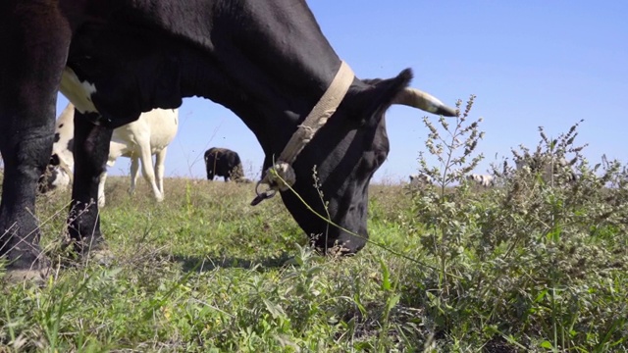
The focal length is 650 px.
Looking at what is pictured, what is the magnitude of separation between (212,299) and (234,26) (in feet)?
5.26

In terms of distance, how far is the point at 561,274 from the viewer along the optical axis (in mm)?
2129

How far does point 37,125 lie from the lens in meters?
2.80

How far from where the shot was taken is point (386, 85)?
11.4ft

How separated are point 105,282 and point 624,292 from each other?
5.63 ft

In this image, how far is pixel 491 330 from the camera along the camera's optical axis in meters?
2.11

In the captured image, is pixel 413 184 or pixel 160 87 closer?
pixel 413 184

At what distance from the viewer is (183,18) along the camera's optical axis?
328 centimetres

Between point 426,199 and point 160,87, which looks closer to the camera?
point 426,199

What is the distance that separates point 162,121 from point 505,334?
9651mm

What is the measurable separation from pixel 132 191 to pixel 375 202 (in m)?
3.50

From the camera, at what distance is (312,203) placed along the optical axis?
3559mm

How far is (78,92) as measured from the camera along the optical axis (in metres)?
3.63

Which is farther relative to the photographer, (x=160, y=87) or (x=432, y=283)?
(x=160, y=87)

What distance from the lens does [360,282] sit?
8.29 ft

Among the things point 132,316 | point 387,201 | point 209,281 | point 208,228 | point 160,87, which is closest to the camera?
point 132,316

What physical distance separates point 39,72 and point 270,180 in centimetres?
119

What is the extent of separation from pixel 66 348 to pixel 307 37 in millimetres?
2323

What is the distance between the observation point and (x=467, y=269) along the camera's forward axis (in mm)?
2338

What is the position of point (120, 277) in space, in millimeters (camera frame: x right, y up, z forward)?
(-722, -374, 2426)

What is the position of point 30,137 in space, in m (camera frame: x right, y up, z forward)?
(-1.21, 0.17, 2.78)

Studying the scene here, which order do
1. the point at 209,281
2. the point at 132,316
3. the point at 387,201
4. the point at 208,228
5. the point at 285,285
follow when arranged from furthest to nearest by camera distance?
the point at 387,201 > the point at 208,228 > the point at 209,281 > the point at 285,285 > the point at 132,316

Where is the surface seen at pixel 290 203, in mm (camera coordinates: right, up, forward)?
(-129, -152, 3658)
